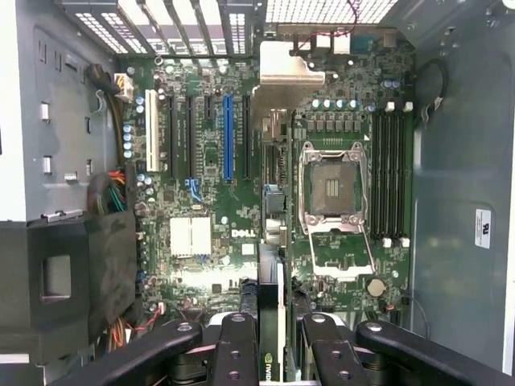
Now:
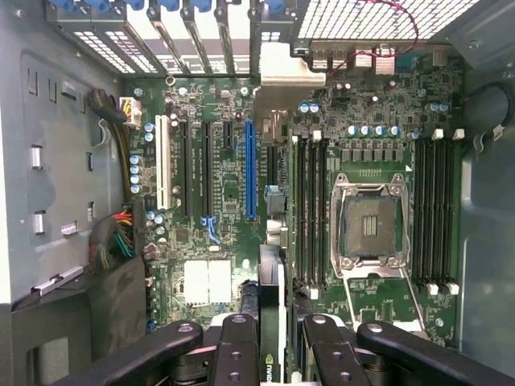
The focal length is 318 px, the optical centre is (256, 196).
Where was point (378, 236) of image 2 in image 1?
[340, 197]
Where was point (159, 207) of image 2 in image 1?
[149, 170]
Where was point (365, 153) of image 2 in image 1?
[328, 124]
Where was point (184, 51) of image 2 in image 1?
[170, 35]
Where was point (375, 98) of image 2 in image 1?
[335, 75]
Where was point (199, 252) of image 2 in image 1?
[183, 210]
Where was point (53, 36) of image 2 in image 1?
[58, 16]
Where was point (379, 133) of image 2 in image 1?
[340, 106]
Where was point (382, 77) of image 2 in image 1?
[341, 57]
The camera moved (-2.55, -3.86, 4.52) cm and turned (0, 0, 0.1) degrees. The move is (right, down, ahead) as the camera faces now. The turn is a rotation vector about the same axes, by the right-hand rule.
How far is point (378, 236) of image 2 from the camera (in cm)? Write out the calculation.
In image 1: (340, 197)
Lens distortion: small
Without the rotation = (340, 197) rotated by (0, 0, -0.1) degrees = (340, 197)
Disparity in y = 197 - 236 = -39 px
Pixels from centre = 197 - 196 = 1 px
Depth = (focal length · move down - pixels from centre · move ahead) / disparity = (318 · (-3.86) - 1 · 4.52) / (-39) = (-1227.48 - 4.52) / (-39) = -1232 / (-39) = 31.6 cm
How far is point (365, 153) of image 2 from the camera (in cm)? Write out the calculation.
In image 1: (328, 124)
Lens distortion: small
Without the rotation = (328, 124) rotated by (0, 0, -0.1) degrees = (328, 124)
Disparity in x = 328 - 365 = -37 px
Pixels from centre = 328 - 256 = 72 px
Depth = (focal length · move right - pixels from centre · move ahead) / disparity = (318 · (-2.55) - 72 · 4.52) / (-37) = (-810.9 - 325.44) / (-37) = -1136.34 / (-37) = 30.7 cm
